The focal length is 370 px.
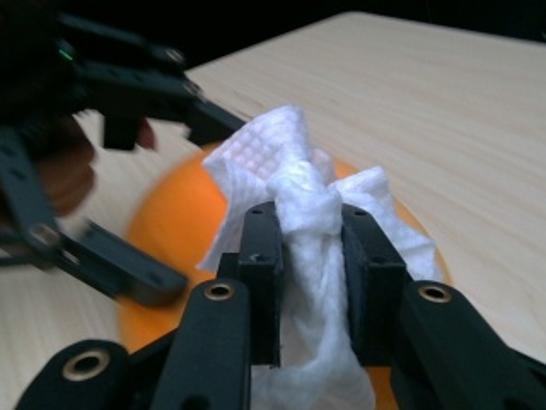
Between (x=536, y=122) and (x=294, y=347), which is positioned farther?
(x=536, y=122)

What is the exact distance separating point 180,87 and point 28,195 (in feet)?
0.26

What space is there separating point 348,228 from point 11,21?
14.1 centimetres

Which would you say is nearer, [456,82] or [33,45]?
[33,45]

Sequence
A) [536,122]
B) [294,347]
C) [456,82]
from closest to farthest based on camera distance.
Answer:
[294,347] < [536,122] < [456,82]

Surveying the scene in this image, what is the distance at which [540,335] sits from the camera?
0.595ft

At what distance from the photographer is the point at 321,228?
9.0cm

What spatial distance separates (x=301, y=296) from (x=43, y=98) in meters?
0.13

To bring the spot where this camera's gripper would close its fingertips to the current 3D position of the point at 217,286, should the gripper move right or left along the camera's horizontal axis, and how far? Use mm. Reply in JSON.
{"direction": "left", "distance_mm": 17}

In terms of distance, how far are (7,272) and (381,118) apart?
0.33 metres

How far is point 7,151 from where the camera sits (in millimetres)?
124

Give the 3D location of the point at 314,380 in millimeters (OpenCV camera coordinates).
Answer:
(9, 36, 77)

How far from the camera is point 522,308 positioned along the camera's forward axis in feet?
0.63

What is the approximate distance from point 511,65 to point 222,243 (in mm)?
437

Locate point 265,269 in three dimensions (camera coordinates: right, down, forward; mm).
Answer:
(-2, 12, 71)

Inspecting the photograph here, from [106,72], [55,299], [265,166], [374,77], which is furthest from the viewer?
[374,77]

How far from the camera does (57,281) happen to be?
24.5 centimetres

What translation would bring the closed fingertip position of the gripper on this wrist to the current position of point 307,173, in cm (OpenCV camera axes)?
(0.2, -1.5, -1.2)

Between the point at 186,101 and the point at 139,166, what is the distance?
19.8 cm

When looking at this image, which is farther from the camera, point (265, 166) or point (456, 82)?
point (456, 82)

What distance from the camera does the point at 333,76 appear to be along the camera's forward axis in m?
0.45

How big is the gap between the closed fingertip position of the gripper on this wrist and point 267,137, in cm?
3.6

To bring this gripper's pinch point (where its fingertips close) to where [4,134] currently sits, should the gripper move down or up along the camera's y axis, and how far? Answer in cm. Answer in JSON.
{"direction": "up", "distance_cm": 3.1}

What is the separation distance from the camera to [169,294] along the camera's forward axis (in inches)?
4.91

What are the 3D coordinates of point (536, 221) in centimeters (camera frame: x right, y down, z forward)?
(16.7, 1.0, 23.7)

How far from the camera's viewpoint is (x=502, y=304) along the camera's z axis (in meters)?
0.20

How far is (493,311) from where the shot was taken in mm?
194
